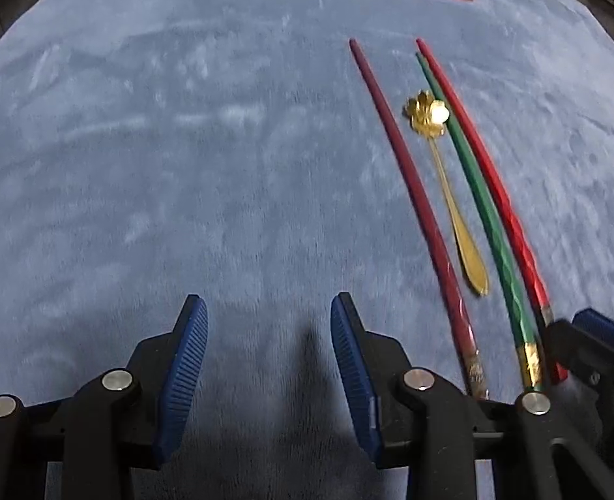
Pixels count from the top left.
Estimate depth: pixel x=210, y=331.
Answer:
Approx. 6 inches.
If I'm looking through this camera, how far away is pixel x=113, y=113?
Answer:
Approx. 7 inches.
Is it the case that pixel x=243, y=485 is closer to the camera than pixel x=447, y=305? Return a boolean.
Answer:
True
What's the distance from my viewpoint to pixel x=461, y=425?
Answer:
Approx. 3 inches.
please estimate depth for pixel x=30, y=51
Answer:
Approx. 7 inches.
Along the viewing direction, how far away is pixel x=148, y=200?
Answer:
Approx. 6 inches.
